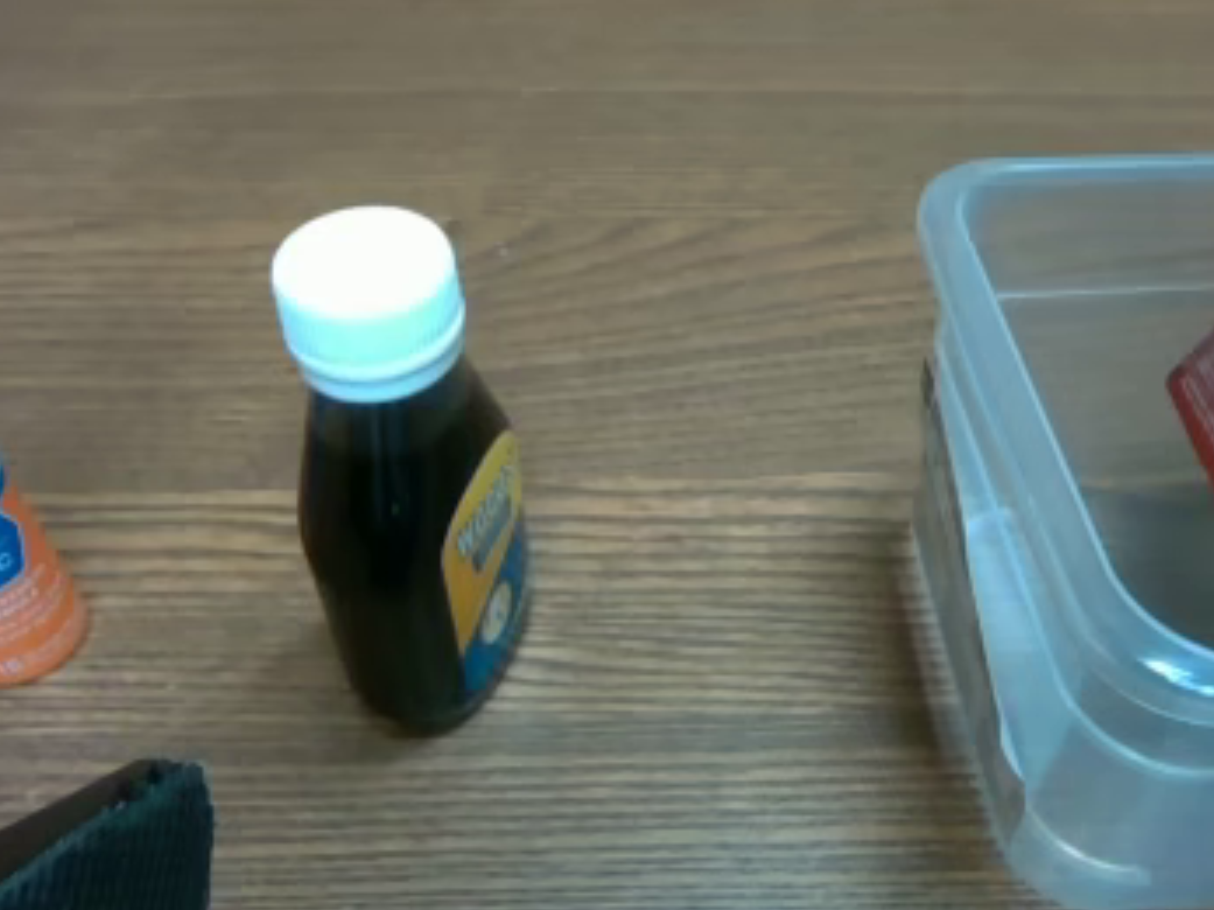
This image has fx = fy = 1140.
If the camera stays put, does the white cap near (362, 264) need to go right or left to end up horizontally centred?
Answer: Right.
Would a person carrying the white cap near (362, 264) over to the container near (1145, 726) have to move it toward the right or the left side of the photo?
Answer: Right.
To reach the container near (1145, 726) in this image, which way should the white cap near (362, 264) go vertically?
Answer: Down.
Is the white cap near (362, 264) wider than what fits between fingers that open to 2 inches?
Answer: No.
